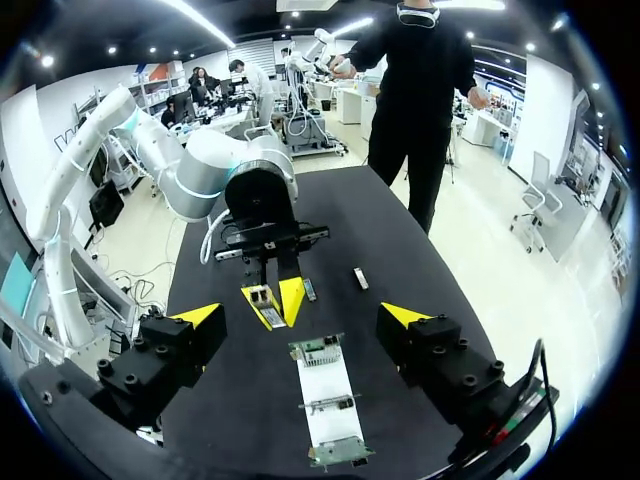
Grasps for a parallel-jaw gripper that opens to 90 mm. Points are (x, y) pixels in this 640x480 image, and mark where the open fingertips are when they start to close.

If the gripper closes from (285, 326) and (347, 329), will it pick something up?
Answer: No

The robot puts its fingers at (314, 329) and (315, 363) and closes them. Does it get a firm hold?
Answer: Yes

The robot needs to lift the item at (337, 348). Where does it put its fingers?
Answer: [[285, 347], [345, 345]]

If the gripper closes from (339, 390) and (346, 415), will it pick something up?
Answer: Yes

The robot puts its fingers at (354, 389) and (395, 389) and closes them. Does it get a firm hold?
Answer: No

